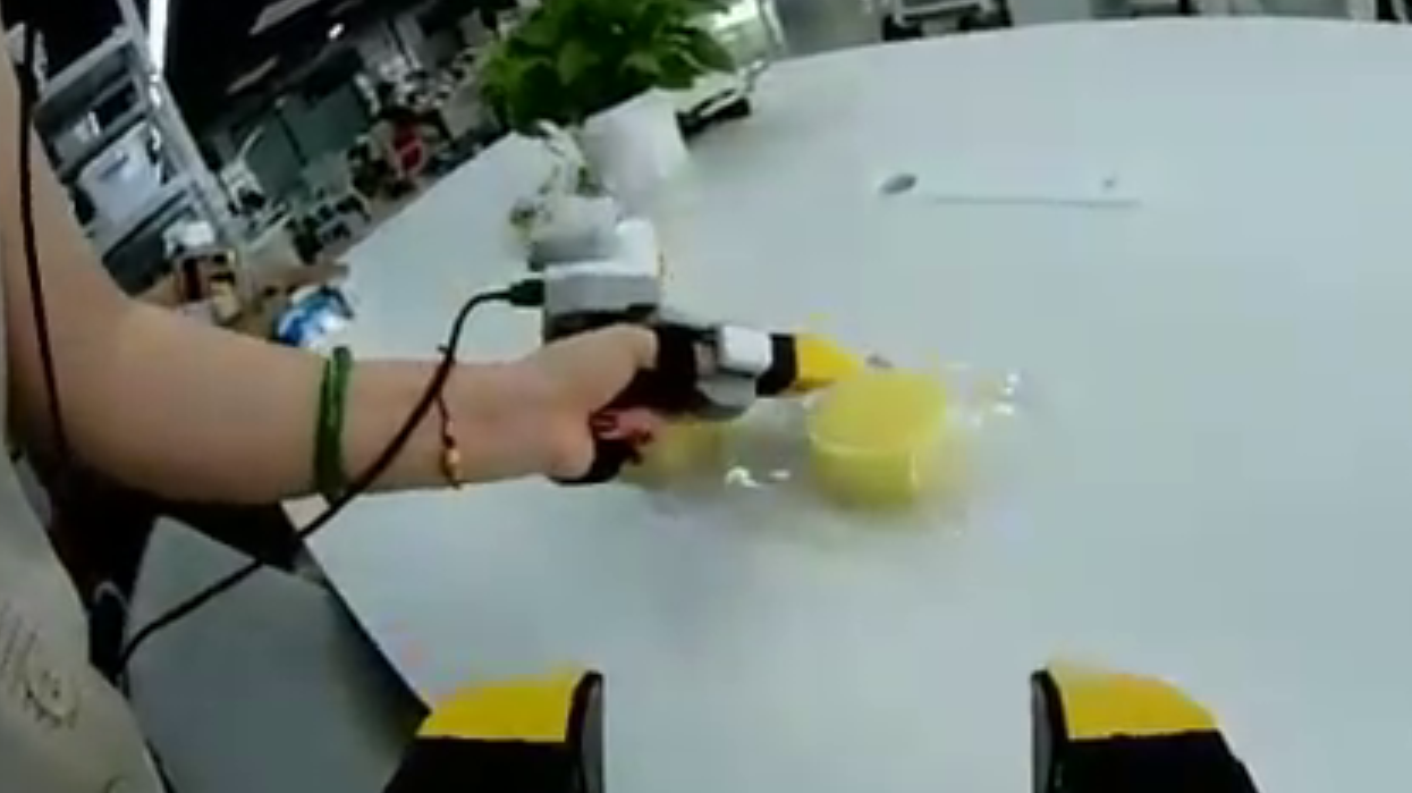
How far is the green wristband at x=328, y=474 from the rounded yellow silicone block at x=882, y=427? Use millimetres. Somewhere around 274 millimetres.
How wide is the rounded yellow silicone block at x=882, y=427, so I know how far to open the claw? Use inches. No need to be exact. Probably around 3 inches.
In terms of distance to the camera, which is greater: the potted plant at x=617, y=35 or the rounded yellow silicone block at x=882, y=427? The potted plant is further.
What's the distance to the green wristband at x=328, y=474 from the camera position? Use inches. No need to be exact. I'd say 11 inches.
